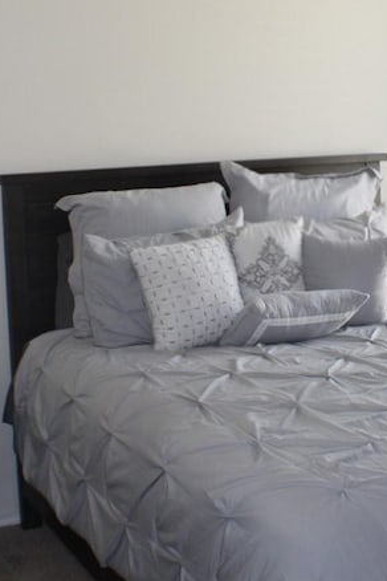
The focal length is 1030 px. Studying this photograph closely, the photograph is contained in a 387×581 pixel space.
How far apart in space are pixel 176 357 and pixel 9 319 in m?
0.78

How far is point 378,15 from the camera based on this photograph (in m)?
4.18

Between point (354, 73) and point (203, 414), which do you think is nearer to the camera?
point (203, 414)

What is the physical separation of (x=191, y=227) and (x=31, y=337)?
0.67 meters

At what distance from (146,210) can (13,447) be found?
3.10ft

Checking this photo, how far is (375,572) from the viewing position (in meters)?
1.93

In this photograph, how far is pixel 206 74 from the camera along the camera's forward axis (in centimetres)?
390

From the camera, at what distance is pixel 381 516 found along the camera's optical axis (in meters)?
2.01

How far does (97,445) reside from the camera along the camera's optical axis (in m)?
2.77

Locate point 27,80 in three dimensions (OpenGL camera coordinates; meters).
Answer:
(-0.58, 0.74, -3.61)

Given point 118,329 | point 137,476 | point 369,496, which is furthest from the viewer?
point 118,329

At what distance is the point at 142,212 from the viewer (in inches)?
139

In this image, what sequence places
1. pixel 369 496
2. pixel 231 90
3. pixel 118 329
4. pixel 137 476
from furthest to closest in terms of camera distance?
pixel 231 90
pixel 118 329
pixel 137 476
pixel 369 496

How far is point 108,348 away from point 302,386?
0.75 m

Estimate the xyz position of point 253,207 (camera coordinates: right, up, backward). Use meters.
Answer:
(0.22, 0.30, -3.72)

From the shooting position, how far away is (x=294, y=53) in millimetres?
4043

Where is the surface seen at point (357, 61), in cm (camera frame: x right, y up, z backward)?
(68, 95, -417)

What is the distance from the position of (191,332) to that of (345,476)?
1.15 m

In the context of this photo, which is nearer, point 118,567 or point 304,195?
point 118,567

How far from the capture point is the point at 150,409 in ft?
8.80

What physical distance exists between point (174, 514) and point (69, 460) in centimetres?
74

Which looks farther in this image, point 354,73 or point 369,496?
point 354,73

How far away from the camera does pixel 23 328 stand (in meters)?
3.64
